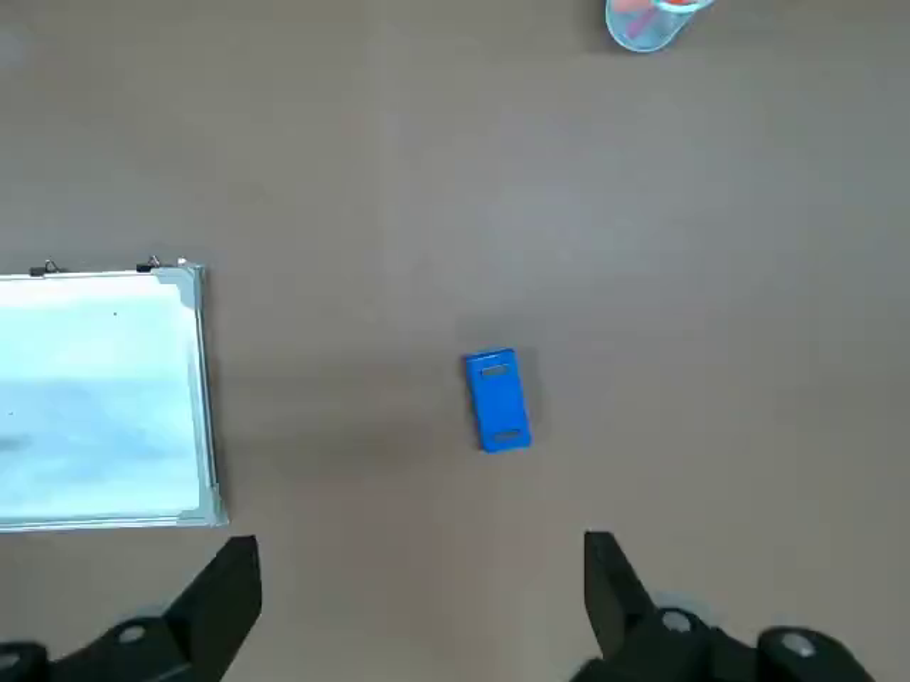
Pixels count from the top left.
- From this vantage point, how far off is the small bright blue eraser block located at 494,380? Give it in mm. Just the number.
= 590
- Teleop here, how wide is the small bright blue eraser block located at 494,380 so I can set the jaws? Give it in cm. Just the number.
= 5.2
